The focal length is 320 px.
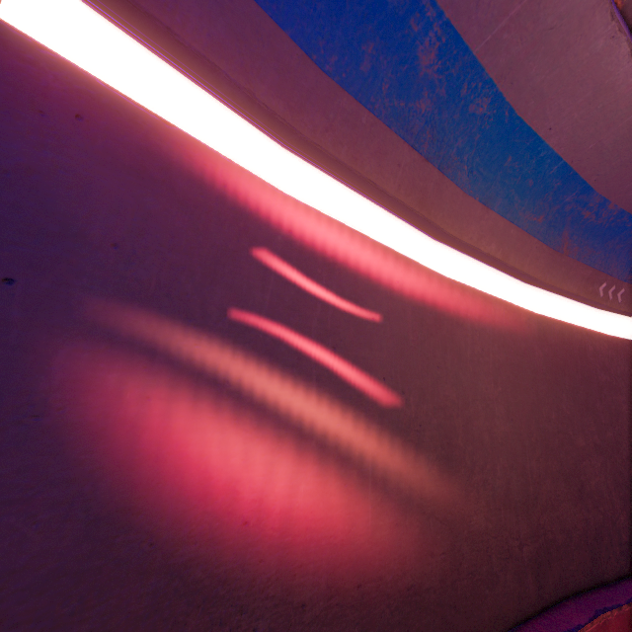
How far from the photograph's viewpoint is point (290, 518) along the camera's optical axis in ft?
11.7

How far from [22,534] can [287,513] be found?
231cm

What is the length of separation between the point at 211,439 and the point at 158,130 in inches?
123

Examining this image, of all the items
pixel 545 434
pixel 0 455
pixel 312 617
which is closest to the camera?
pixel 0 455

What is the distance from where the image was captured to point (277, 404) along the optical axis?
3.71 meters

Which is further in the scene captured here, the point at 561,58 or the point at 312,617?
the point at 561,58

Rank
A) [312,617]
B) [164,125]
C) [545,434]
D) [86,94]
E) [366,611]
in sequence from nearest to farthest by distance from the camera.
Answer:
[86,94] < [164,125] < [312,617] < [366,611] < [545,434]

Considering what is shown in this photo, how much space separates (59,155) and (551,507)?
33.7 ft

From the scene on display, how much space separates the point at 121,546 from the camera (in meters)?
2.51

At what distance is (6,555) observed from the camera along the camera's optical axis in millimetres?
2086

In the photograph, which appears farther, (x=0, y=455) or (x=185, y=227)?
(x=185, y=227)

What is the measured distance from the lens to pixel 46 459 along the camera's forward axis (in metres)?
2.29

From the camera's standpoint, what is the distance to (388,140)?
16.6 ft

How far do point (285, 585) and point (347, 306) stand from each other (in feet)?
11.1

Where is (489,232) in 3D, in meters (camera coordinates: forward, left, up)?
(6.95, -3.81, 1.84)

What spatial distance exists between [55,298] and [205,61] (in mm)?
2911

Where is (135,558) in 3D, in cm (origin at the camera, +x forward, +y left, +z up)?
(256, 146, -197)

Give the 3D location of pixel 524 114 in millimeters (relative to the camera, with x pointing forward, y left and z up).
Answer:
(5863, -3875, 3747)

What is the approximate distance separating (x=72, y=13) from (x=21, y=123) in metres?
1.52

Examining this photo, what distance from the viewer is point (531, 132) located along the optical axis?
617cm

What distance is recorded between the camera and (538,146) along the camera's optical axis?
6418 mm

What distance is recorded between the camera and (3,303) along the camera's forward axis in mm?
2258

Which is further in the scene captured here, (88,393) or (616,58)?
(616,58)
